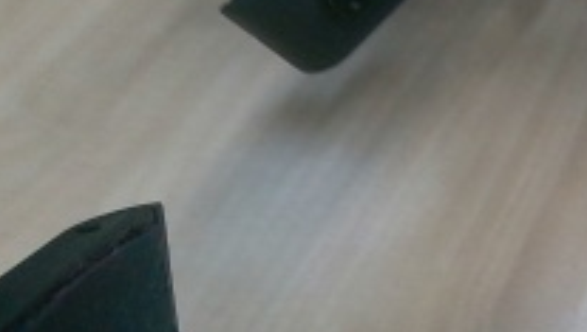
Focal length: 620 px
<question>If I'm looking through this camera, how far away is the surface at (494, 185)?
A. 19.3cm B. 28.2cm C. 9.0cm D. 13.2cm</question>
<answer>A</answer>
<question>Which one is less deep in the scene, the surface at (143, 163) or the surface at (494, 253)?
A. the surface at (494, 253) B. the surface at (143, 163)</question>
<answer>A</answer>
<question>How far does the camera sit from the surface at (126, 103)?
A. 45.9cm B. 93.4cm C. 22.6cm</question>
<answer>C</answer>
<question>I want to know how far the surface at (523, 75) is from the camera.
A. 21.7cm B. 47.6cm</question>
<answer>A</answer>
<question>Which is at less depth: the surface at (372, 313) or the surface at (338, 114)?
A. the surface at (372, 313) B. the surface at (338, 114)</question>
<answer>A</answer>
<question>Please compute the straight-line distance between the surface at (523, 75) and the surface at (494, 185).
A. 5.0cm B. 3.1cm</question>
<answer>A</answer>
